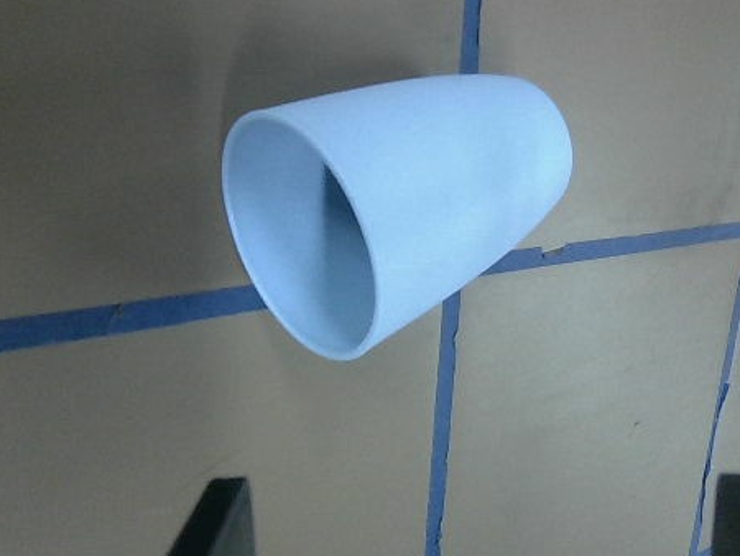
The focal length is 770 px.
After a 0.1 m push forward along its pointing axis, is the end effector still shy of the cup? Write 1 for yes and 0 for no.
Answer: 0
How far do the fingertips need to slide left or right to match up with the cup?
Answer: left by 0.027 m
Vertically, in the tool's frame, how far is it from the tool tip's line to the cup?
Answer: up by 0.055 m
